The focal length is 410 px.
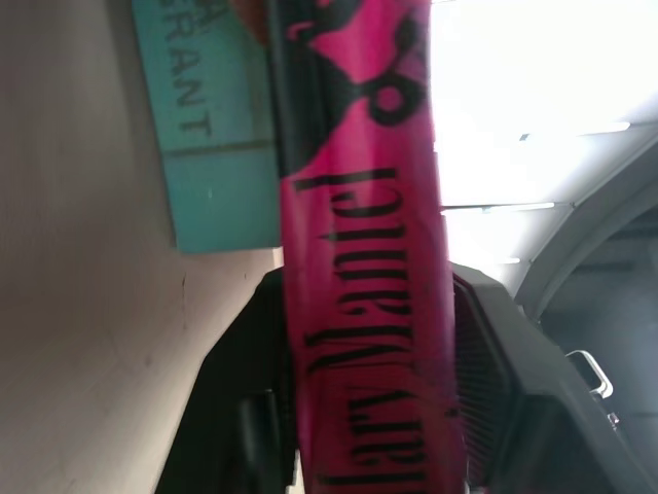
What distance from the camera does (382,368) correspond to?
2.44 inches

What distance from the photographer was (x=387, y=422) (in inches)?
2.49

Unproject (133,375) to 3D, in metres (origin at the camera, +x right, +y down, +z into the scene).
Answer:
(-0.045, 0.029, 0.092)

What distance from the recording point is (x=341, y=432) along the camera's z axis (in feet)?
0.21

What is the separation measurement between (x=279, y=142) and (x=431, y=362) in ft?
0.14

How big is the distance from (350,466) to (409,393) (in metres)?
0.02

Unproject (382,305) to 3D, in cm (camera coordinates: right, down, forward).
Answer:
(0.8, 0.9, 6.1)

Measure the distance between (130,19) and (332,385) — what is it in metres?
0.08

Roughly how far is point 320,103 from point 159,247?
62mm

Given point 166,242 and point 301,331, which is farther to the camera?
point 166,242

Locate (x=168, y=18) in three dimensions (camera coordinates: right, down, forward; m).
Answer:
(-0.035, -0.050, 0.086)

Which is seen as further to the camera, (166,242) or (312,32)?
(166,242)

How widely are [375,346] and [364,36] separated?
46 millimetres

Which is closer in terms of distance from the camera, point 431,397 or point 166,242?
point 431,397

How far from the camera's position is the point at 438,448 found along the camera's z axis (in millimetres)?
64

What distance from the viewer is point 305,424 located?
0.06m

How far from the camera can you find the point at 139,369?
3.66 inches

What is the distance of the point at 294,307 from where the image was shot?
0.206 ft

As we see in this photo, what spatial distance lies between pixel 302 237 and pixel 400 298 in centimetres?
1.7

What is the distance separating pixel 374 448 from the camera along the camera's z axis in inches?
2.52

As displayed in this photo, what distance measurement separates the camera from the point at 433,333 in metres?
0.06
